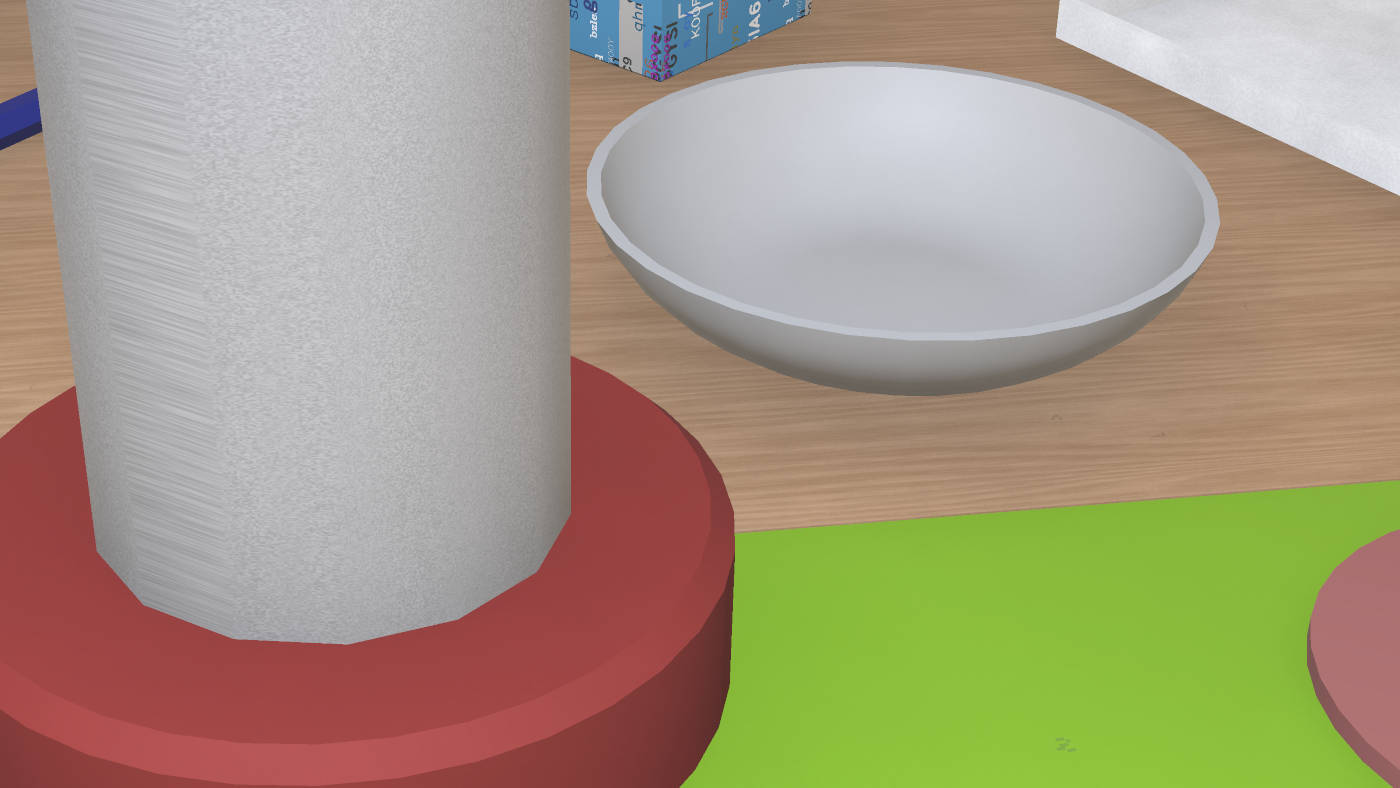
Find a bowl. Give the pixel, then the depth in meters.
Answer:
(901, 222), 0.533 meters

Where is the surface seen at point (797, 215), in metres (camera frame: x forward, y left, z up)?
(0.531, -0.022, 0.040)

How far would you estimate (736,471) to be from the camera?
17.74 inches

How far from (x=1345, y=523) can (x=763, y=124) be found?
16.7 centimetres

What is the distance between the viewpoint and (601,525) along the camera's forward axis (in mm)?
371

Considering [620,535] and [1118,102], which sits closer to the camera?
[620,535]

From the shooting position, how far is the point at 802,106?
0.541 m

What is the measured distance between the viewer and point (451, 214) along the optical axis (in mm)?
316

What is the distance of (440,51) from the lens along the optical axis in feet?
0.994

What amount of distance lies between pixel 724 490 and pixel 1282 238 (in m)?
0.208

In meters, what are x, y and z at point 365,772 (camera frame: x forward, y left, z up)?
(0.324, 0.046, -0.052)

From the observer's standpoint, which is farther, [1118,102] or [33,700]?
[1118,102]

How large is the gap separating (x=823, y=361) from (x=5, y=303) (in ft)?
0.592

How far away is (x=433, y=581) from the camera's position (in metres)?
0.344

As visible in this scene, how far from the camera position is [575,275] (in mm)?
517

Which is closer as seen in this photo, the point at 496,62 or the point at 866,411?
the point at 496,62

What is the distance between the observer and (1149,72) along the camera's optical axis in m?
0.618

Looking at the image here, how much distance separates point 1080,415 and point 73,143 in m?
0.227
